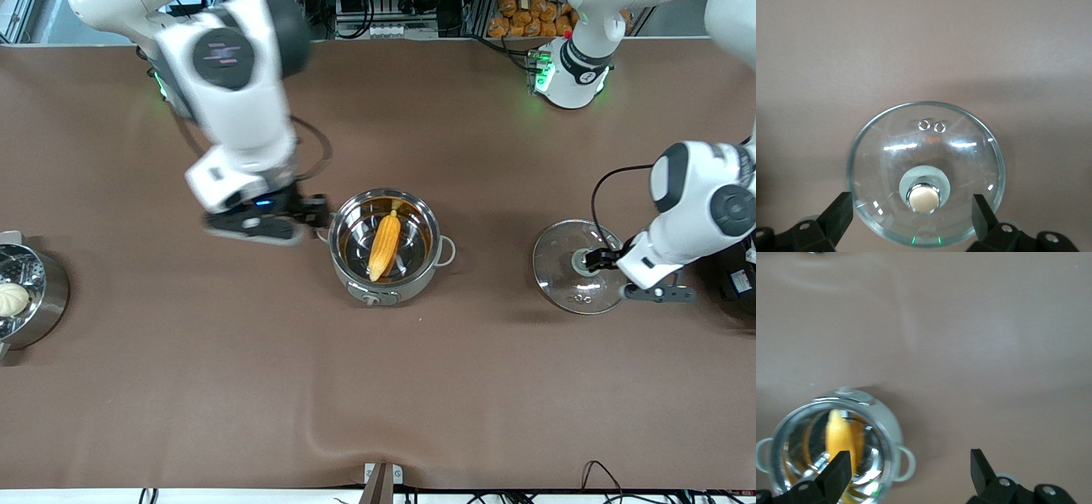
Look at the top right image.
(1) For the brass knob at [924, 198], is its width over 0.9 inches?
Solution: yes
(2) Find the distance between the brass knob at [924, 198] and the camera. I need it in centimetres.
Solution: Around 25.6 centimetres.
